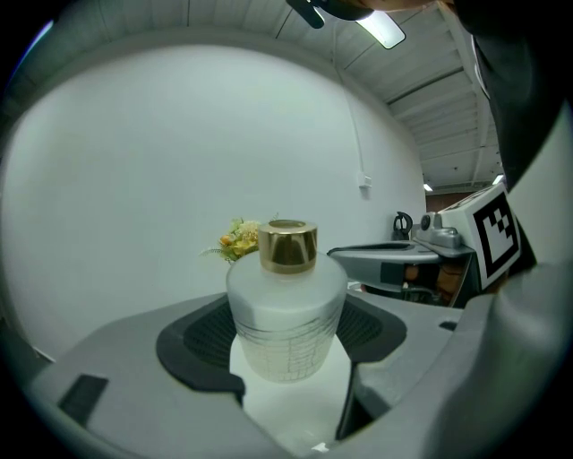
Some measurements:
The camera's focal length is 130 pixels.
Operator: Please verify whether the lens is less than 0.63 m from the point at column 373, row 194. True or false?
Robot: false
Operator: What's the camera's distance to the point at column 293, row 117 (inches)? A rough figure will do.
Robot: 23 in
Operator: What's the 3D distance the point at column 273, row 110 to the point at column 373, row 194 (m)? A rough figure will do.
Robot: 0.81 m
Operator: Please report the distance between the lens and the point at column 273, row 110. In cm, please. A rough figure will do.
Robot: 53 cm
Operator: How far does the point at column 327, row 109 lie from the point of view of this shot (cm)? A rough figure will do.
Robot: 67 cm
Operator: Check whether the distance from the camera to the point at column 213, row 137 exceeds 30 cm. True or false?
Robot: true
